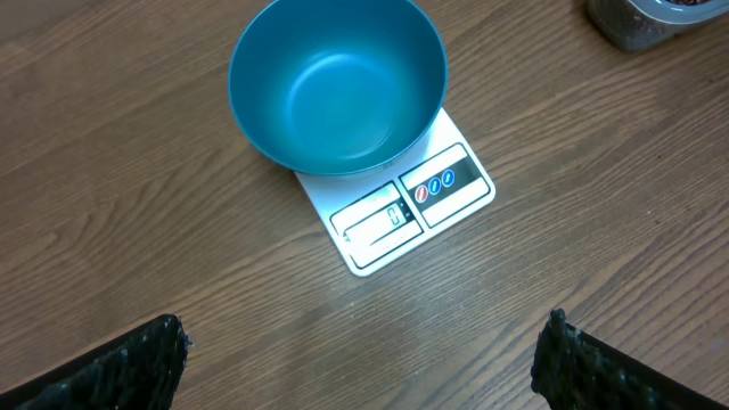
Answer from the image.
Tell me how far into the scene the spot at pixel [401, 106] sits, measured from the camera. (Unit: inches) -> 13.2 in
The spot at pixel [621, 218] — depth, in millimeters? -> 340 mm
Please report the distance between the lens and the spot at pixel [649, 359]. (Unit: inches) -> 12.2 in
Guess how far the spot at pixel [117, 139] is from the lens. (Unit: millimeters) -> 392 mm
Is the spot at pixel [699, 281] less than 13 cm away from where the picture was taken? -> nope
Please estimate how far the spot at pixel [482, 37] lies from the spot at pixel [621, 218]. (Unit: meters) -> 0.229 m
